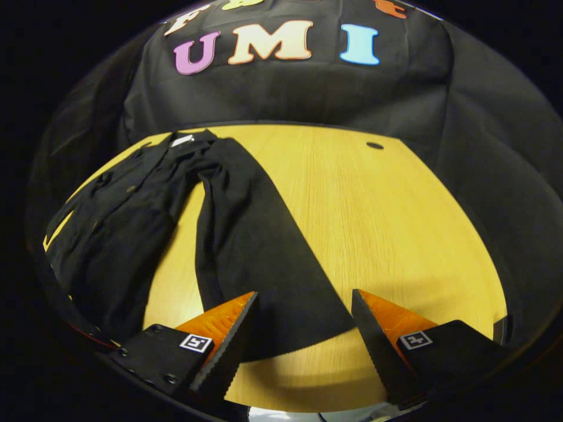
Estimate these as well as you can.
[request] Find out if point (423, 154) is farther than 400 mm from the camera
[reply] yep
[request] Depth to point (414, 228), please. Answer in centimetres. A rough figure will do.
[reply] 23 cm
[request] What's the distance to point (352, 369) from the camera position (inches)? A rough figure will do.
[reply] 4 in
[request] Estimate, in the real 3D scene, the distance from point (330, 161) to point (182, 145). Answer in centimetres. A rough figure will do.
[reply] 40 cm
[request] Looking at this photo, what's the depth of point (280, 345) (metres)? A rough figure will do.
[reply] 0.13 m
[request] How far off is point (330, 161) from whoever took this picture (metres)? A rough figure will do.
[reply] 0.38 m
